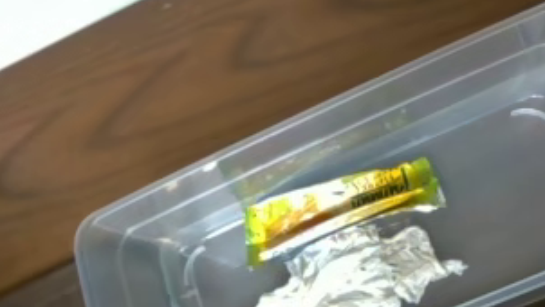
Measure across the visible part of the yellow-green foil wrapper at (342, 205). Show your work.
True size: about 13.1 cm
Edge pixels: (246, 236), (434, 177)
Size in pixels = sqrt((434 - 246)^2 + (236 - 177)^2) = 197 px
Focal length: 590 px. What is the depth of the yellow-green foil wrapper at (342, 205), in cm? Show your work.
Distance from the camera = focal length * true size / size in pixels = 590 * 13.1 / 197 = 39.2 cm
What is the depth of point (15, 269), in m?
0.485
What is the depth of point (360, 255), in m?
0.382
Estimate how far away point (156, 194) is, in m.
0.363
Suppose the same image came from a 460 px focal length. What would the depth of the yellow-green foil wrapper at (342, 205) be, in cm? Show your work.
Distance from the camera = focal length * true size / size in pixels = 460 * 13.1 / 197 = 30.6 cm
